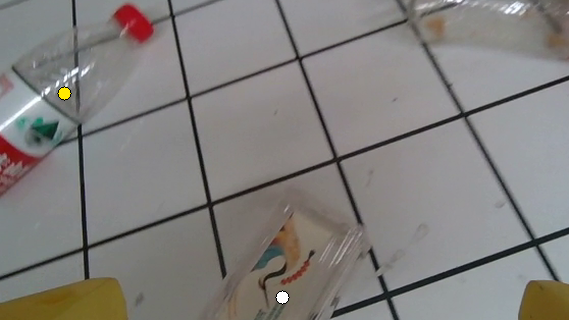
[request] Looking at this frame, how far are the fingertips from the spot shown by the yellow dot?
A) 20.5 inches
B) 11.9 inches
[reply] B
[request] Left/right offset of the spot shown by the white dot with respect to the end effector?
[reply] 0.7 inches to the left
